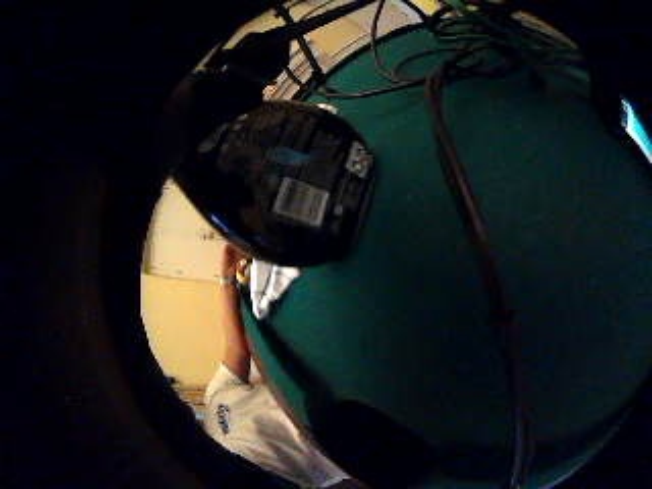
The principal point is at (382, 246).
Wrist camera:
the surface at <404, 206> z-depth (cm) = 12.0
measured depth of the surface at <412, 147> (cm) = 12.2
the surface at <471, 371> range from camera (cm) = 6.9
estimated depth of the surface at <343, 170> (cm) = 11.8
